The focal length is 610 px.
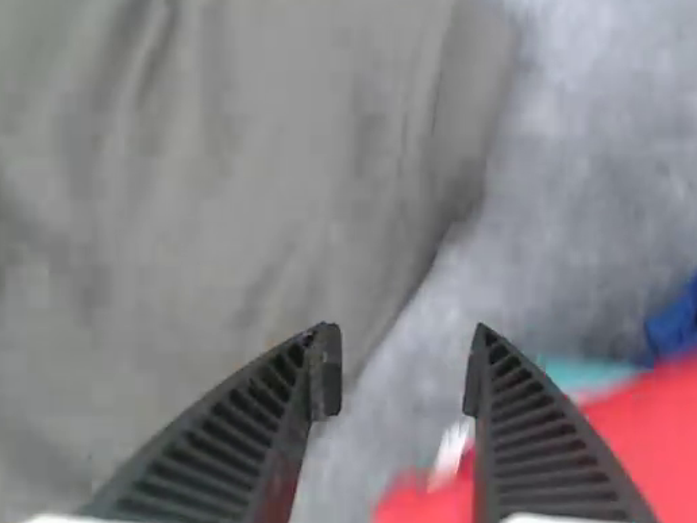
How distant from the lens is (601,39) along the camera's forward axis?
0.609 ft

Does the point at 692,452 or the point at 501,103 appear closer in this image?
the point at 692,452

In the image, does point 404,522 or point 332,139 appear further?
point 332,139

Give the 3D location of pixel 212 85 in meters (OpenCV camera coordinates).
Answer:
(-0.041, -0.053, 0.184)

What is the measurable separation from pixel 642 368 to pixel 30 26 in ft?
0.727

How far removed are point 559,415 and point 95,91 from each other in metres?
0.156

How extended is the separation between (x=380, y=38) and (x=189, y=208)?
7.8 centimetres

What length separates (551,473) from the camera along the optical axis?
87mm

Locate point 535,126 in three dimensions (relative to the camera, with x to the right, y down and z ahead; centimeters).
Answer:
(6.0, -4.3, 19.1)

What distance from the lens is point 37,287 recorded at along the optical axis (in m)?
0.195

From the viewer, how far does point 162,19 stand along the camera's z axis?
0.179 meters

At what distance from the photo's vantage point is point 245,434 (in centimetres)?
9.8

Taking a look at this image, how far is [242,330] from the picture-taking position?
0.202m

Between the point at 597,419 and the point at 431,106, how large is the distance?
0.103m

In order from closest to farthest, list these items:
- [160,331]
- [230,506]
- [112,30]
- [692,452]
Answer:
[230,506] < [692,452] < [112,30] < [160,331]

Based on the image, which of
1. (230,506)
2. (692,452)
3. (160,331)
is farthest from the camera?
(160,331)

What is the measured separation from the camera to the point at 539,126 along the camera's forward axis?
191 mm

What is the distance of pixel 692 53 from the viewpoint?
7.38 inches

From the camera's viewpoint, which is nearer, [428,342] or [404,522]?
[404,522]

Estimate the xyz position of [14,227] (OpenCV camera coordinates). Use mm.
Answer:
(-101, -10, 191)

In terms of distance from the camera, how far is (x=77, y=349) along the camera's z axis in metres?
0.200

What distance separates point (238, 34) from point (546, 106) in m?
0.097

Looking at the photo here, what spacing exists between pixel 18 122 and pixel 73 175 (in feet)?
0.069
